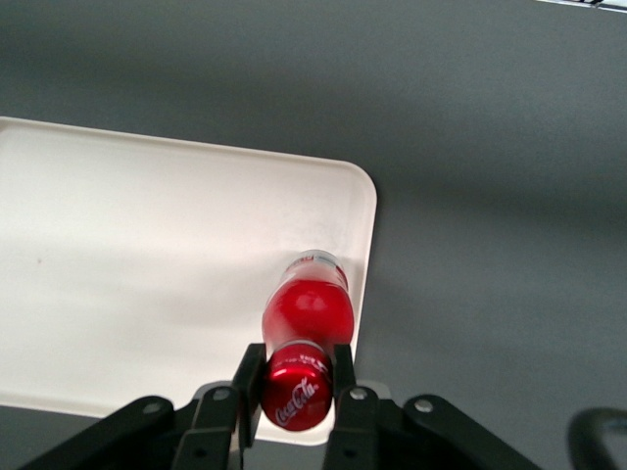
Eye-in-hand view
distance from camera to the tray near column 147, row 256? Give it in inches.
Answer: It's 14.0 in away.
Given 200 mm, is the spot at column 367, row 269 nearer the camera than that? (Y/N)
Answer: N
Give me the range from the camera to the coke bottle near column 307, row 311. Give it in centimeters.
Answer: Approximately 18.1 cm.
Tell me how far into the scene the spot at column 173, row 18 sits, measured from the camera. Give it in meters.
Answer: 0.347 m.
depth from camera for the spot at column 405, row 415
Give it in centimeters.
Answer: The camera is 10.4 cm from the spot at column 405, row 415.
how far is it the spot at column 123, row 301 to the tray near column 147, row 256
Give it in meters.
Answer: About 0.049 m.
